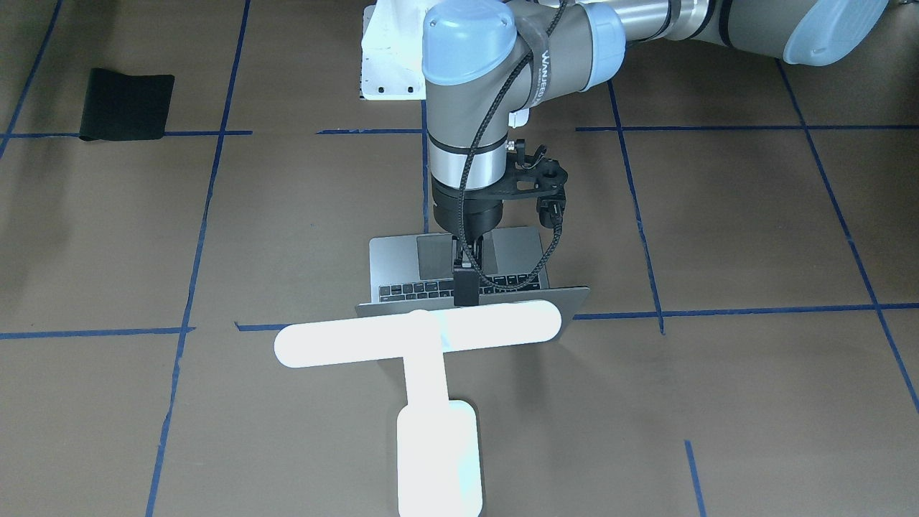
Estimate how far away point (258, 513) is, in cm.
71.0
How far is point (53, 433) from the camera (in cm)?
74.4
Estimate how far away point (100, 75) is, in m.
1.001
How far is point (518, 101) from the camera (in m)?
0.433
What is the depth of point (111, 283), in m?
0.840
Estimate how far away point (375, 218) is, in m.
0.913
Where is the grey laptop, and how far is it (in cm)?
(413, 273), 86.1 cm
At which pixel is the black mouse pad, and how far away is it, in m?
(118, 107), 0.982 m
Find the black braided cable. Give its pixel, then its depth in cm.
(460, 199), 48.3 cm
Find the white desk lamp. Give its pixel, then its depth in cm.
(440, 439), 43.5 cm
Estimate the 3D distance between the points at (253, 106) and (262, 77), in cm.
7.6
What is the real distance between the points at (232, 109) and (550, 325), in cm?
83.7
